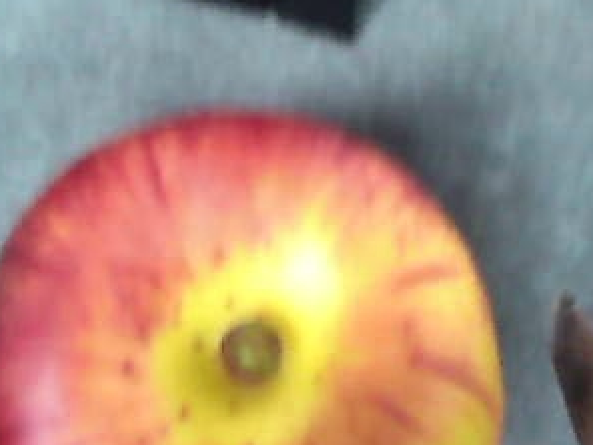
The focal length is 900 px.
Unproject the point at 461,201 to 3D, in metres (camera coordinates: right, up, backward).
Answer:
(0.031, 0.004, -0.175)

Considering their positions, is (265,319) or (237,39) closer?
(265,319)

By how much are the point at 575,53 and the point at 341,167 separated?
0.300 feet

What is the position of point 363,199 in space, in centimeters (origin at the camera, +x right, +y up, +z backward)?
(0.8, 0.3, -10.9)

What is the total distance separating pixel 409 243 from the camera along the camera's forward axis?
10.8 centimetres

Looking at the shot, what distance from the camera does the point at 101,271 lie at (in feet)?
0.350

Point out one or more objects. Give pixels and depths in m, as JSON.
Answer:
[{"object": "apple", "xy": [237, 365], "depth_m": 0.107}]

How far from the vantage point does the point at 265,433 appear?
0.105 m

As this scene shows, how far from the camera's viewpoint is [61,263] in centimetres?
10.7

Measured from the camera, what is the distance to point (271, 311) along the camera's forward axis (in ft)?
0.352

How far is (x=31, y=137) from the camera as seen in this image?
0.583ft

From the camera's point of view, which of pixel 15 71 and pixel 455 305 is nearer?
pixel 455 305

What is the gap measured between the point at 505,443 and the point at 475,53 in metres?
0.074

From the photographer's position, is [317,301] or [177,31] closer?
[317,301]

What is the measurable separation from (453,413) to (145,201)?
0.043m

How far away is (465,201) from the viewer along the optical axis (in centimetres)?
17.5

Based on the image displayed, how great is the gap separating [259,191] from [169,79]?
0.079 metres

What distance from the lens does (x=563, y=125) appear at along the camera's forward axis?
0.583ft
